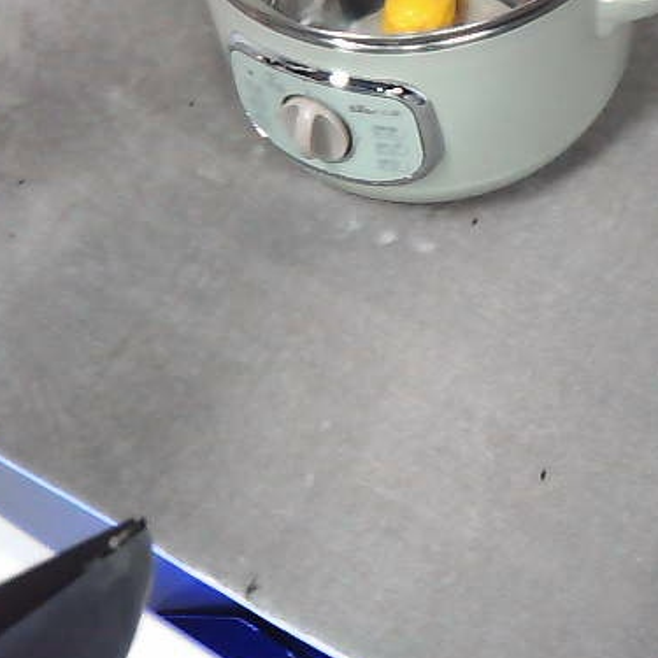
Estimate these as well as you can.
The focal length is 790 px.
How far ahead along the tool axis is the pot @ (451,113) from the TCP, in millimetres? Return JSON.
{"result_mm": 304}
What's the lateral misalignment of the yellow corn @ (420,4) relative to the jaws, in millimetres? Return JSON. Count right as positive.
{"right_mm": -10}
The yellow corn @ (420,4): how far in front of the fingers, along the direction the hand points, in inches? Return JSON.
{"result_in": 14.4}
